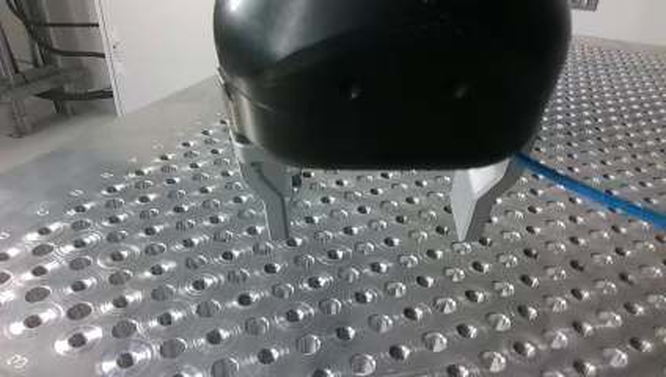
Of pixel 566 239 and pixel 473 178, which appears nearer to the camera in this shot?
pixel 473 178

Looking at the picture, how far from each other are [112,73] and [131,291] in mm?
1645

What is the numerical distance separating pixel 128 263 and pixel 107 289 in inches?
0.62

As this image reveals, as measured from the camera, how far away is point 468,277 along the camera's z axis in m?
0.200

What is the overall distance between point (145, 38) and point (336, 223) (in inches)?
59.15

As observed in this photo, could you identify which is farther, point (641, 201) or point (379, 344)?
point (641, 201)

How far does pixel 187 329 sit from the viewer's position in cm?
16.7

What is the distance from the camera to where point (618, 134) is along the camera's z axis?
34.3 cm

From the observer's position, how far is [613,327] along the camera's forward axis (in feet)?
0.593

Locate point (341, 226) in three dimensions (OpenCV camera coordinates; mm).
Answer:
(2, 13, 225)

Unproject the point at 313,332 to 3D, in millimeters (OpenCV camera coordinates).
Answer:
(-8, 47, 169)

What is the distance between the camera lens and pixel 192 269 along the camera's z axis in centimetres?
19.4

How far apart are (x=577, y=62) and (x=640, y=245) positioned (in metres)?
0.345

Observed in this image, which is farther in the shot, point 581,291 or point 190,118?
point 190,118

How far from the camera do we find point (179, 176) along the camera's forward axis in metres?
0.256

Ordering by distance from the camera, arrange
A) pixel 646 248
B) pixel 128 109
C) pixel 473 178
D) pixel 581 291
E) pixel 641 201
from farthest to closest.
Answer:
pixel 128 109 > pixel 641 201 > pixel 646 248 > pixel 581 291 > pixel 473 178

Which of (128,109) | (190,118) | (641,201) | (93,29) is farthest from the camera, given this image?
(93,29)

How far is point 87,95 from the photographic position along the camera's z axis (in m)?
1.889

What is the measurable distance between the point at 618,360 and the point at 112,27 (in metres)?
1.688

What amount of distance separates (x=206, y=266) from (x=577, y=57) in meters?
0.494

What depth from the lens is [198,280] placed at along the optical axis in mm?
189

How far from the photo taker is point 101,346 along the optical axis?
159mm

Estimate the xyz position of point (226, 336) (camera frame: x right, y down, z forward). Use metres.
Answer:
(-0.038, 0.048, 0.166)
